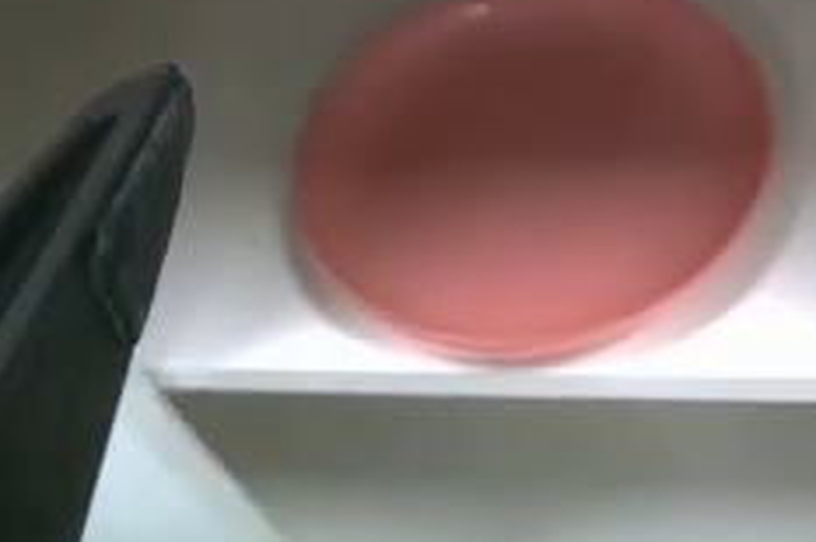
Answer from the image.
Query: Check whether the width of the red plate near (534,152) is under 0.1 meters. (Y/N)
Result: N
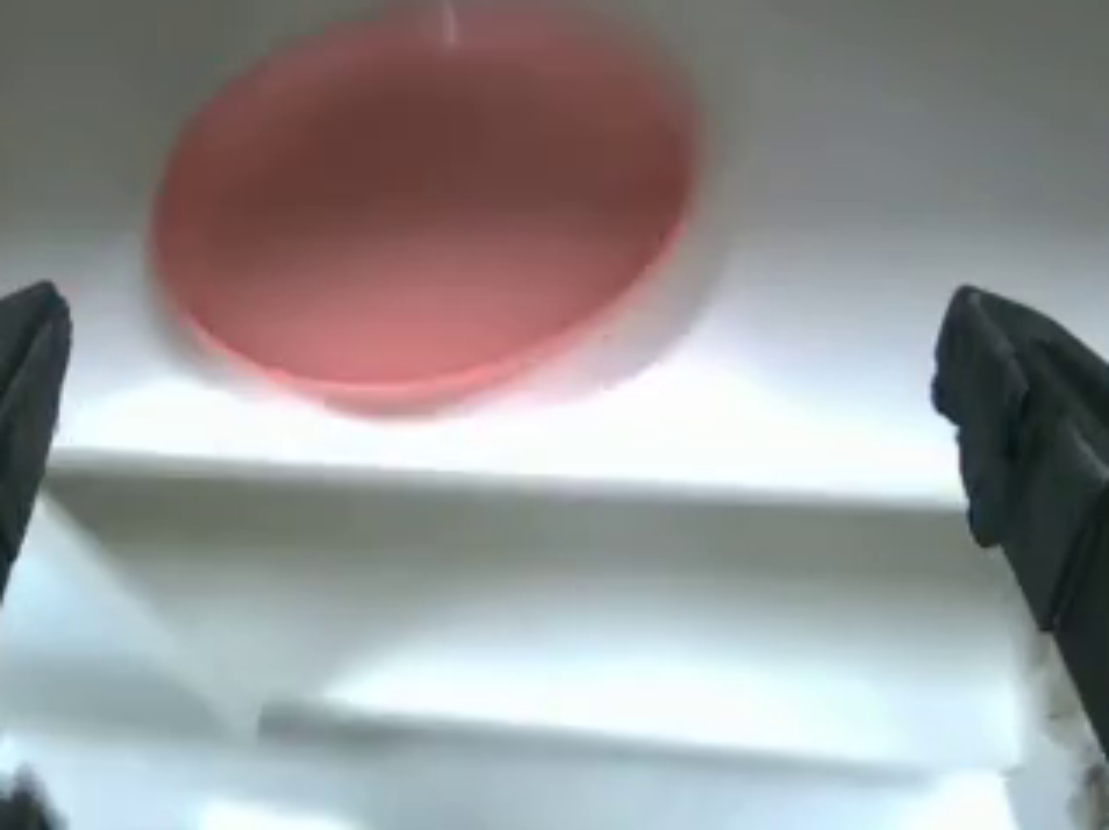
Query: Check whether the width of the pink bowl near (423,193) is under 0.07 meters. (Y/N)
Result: N
